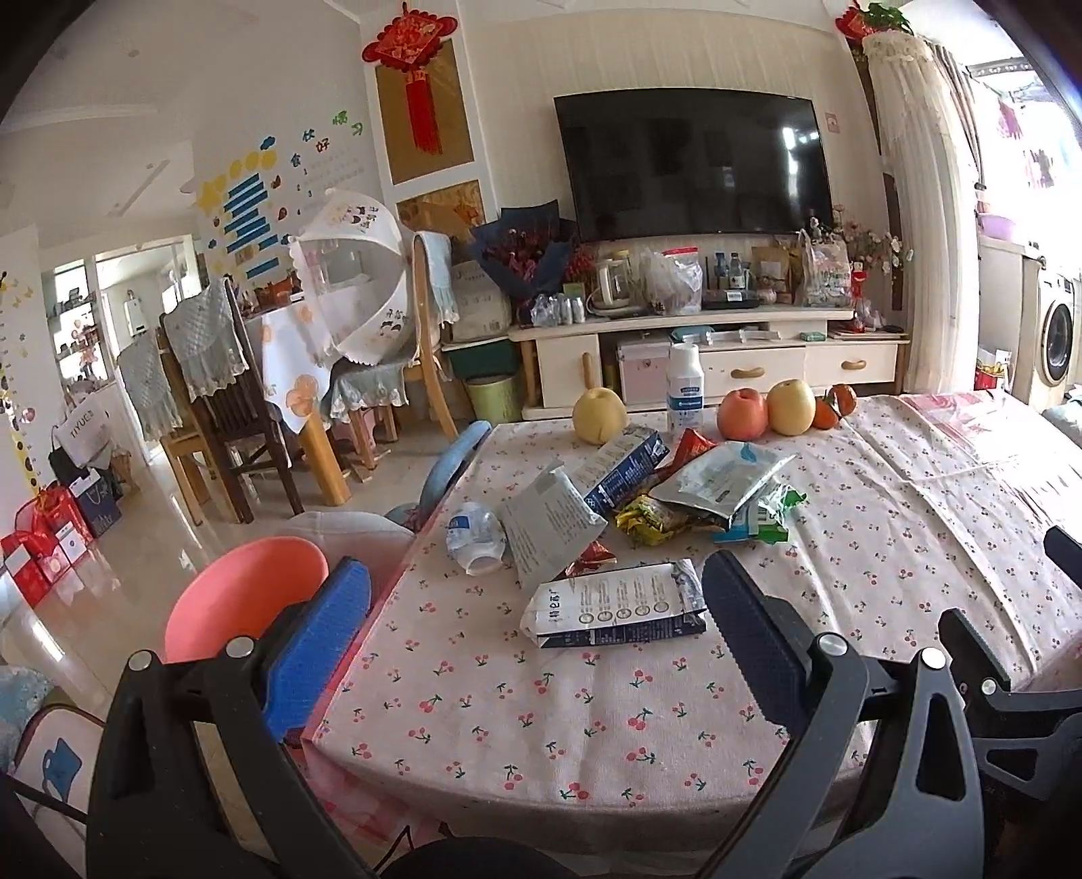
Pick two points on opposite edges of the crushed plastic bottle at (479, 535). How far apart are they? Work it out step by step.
Real span ≈ 6.2 cm
Edges: (446, 546), (503, 529)
Span in pixels = √((503 - 446)² + (546 - 529)²) = 59 px
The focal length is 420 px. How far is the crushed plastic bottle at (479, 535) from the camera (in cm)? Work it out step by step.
Distance = focal length × real span / span in pixels = 420 × 6.2 / 59 = 44.1 cm
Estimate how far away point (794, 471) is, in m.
0.445
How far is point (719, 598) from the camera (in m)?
0.094
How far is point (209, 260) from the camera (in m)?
1.922
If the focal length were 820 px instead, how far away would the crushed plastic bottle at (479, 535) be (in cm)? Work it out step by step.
Distance = focal length × real span / span in pixels = 820 × 6.2 / 59 = 86.2 cm
